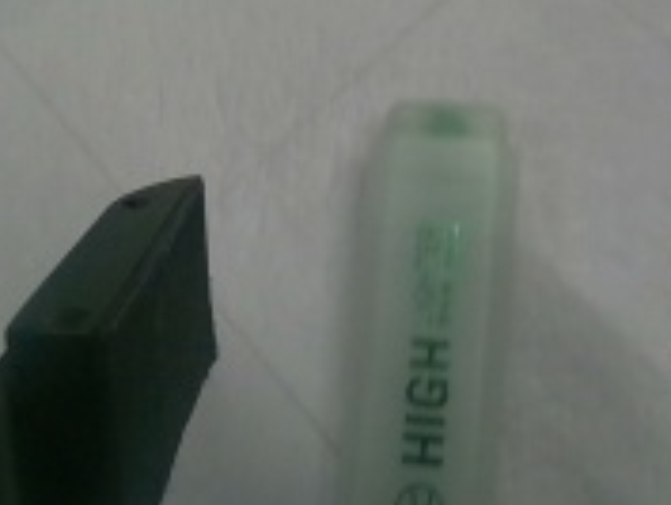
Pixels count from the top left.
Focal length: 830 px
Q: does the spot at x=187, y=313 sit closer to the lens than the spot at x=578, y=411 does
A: Yes.
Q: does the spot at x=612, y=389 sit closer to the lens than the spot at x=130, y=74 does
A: Yes.
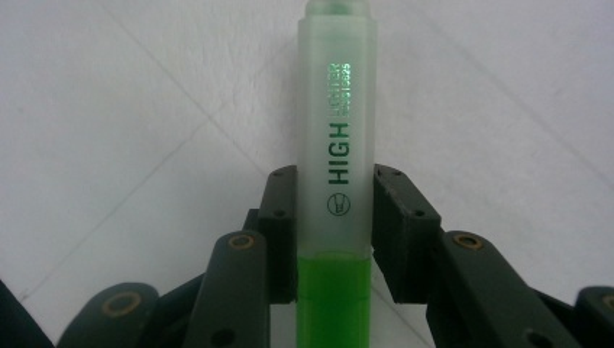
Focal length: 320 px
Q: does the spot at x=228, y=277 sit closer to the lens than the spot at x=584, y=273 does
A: Yes.
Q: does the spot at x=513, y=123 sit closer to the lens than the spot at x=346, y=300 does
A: No.
